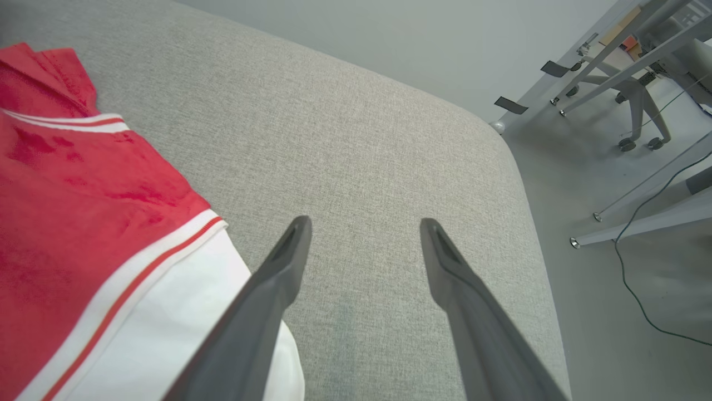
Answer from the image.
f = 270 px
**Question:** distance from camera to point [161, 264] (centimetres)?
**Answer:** 14.1cm

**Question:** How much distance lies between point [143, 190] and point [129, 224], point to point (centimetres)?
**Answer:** 2.2cm

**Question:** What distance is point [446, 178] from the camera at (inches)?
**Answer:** 10.7in

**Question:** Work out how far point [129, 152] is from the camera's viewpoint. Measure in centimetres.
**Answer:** 16.4cm

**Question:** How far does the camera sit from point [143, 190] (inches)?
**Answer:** 6.2in

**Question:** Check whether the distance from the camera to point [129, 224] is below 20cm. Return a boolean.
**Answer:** true

